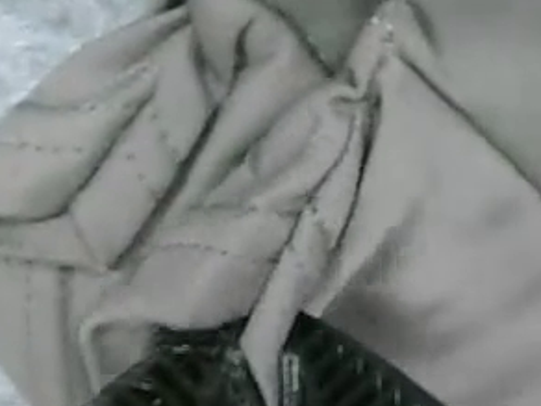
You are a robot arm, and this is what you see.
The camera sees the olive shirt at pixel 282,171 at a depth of 12.3 centimeters.
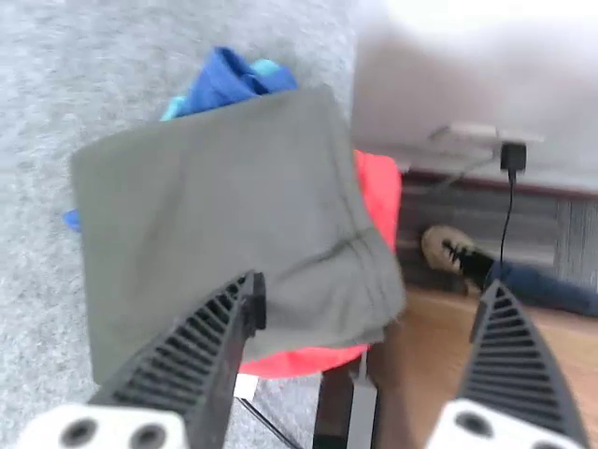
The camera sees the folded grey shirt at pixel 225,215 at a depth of 30.4 centimeters.
